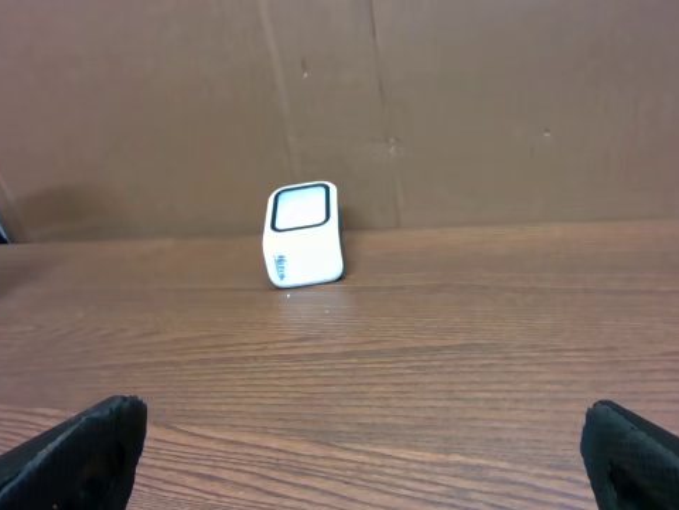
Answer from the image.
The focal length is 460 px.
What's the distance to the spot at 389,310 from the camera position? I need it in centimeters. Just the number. 46.5
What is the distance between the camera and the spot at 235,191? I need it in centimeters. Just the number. 72.7
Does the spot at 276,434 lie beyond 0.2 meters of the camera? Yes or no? yes
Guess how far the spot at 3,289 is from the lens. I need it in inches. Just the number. 28.3
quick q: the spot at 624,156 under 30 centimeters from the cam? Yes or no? no
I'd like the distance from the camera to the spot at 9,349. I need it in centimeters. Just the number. 54.2
